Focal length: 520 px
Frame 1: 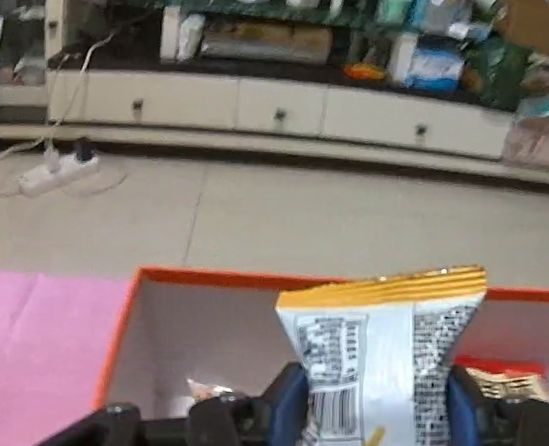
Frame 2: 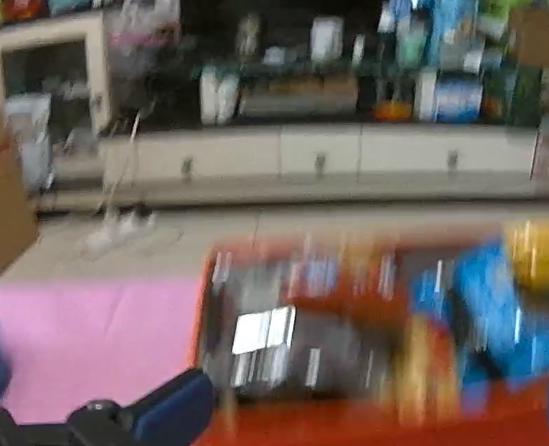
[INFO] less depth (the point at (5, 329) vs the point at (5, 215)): The point at (5, 329)
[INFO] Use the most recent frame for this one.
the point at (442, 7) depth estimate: 1.47 metres
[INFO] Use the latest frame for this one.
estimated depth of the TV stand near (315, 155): 1.55 metres
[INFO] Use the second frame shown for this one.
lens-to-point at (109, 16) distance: 1.56 metres
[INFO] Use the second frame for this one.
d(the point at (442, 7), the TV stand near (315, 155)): 0.62 metres
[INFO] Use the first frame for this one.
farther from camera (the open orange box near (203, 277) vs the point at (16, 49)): The point at (16, 49)
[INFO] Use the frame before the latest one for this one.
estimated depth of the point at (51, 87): 1.37 metres
